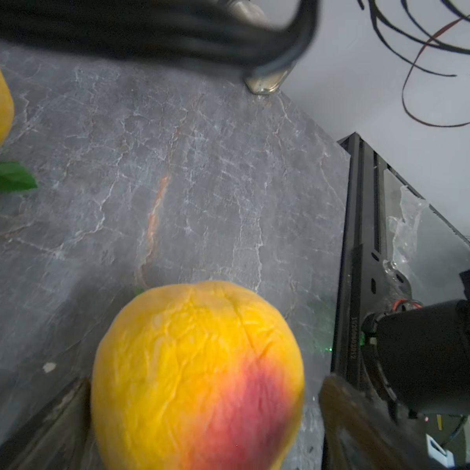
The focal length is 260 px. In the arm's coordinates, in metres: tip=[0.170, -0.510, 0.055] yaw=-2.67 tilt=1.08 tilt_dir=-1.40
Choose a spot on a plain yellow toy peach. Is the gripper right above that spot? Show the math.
Plain yellow toy peach: pixel (198, 395)
Where the gripper would land: (205, 386)
Error right in the picture ≈ -0.013 m
Error up in the picture ≈ -0.003 m
Picture right, in the arm's axes = (cos(yaw), sin(yaw)) = (cos(-2.67), sin(-2.67)) = (-0.891, -0.454)
Picture up, in the arm's axes = (-sin(yaw), cos(yaw)) = (0.454, -0.891)
Move = error right × picture right + error up × picture up = -0.013 × (-0.891, -0.454) + (-0.003) × (0.454, -0.891) = (0.010, 0.009) m
New position = tip + move = (0.170, -0.510) + (0.010, 0.009) = (0.180, -0.501) m
Length of the move = √(0.010² + 0.009²) = 0.013 m
Lined up (within 0.02 m)? 0.013 < 0.02, so yes
